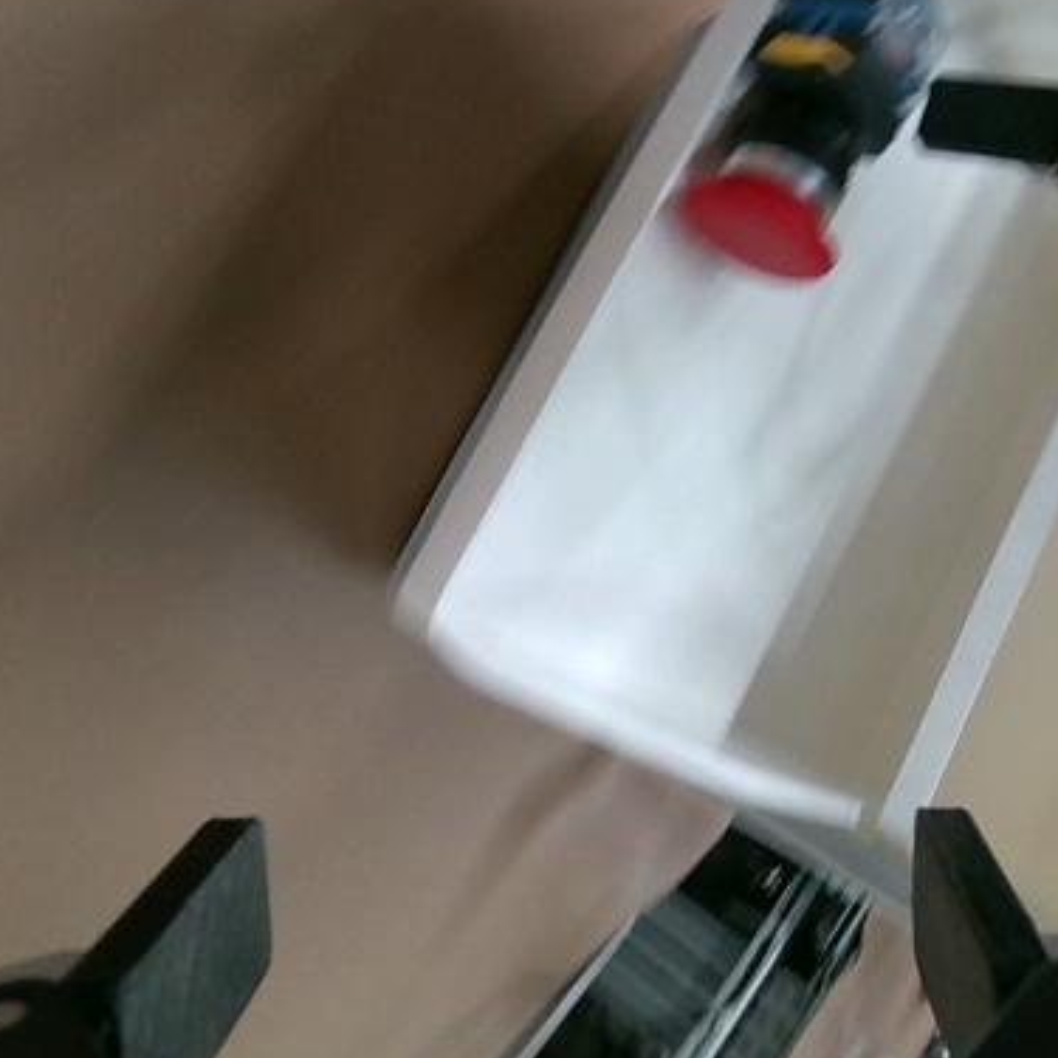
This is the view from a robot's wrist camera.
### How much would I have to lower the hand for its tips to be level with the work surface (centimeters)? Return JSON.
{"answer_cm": 22.3}

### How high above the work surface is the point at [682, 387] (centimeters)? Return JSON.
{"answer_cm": 13.5}

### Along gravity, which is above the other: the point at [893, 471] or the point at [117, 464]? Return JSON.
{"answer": "point at [893, 471]"}

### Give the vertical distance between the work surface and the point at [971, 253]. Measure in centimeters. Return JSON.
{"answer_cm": 15.5}

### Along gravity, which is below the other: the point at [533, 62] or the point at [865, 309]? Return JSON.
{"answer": "point at [533, 62]"}

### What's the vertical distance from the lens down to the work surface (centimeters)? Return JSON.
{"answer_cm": 29.4}

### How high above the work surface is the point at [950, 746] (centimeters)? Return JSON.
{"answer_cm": 22.6}

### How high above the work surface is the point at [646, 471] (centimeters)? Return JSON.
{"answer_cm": 13.5}

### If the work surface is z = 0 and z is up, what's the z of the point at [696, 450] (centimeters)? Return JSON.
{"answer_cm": 13.6}

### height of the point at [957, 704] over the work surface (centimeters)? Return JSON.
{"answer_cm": 22.3}

